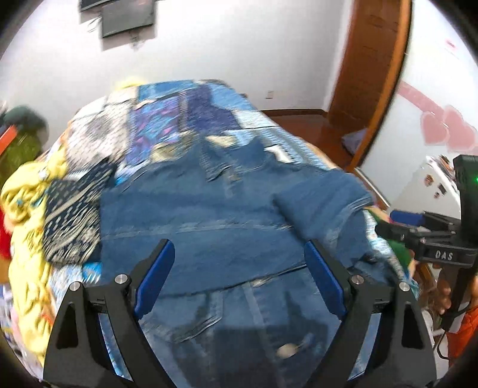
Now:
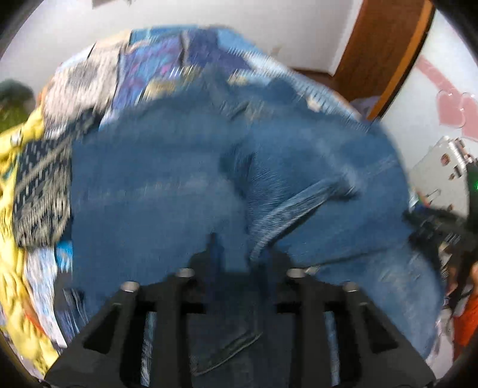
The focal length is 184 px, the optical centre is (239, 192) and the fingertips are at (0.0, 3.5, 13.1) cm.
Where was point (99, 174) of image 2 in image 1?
[122, 216]
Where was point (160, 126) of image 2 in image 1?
[165, 185]
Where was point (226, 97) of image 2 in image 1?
[210, 165]
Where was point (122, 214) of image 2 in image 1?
[139, 244]
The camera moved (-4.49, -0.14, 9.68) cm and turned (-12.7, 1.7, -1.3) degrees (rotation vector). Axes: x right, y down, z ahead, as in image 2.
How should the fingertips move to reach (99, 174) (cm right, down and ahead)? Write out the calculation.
In image 1: (122, 216)
Lens distortion: too large to triangulate
Depth ≈ 17.3 cm
Right of the camera ≈ -16.9 cm
Down from the camera ≈ -2.2 cm
Offset = (right, down, depth) - fingertips = (-16.9, -2.2, 17.3) - (0.0, 3.5, 13.1) = (-16.9, -5.7, 4.2) cm
Would the fingertips close on that exact spot? no
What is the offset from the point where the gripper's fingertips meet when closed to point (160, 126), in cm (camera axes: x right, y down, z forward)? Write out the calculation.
In image 1: (165, 185)
Lens distortion: too large to triangulate
Depth ≈ 20.5 cm
Right of the camera ≈ -9.9 cm
Down from the camera ≈ -8.3 cm
Offset = (right, down, depth) - fingertips = (-9.9, -8.3, 20.5) - (0.0, 3.5, 13.1) = (-9.9, -11.8, 7.4) cm
Would the fingertips close on that exact spot? no
